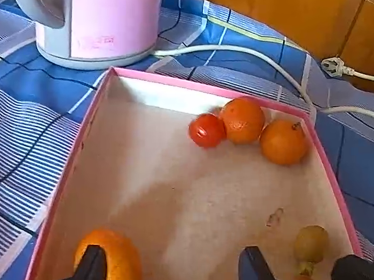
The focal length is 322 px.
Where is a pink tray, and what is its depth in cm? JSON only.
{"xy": [326, 175], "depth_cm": 23.2}
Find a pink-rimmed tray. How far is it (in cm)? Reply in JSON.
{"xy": [65, 181], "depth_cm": 17.7}
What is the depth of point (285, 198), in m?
0.238
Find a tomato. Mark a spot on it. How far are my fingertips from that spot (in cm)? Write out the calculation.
Where the fingertips would meet: at (170, 251), depth ≈ 13.1 cm
Tomato: at (207, 129), depth ≈ 24.6 cm
Forward = object depth − fingertip depth = 24.6 − 13.1 = 11.5 cm
Right of the fingertips ≈ 2.8 cm
Down from the fingertips ≈ -6.4 cm
Straight-line distance = √(forward² + right² + down²) = √(11.5² + 2.8² + (-6.4)²) = 13.5 cm
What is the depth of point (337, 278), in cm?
12.8
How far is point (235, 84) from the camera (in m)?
0.326
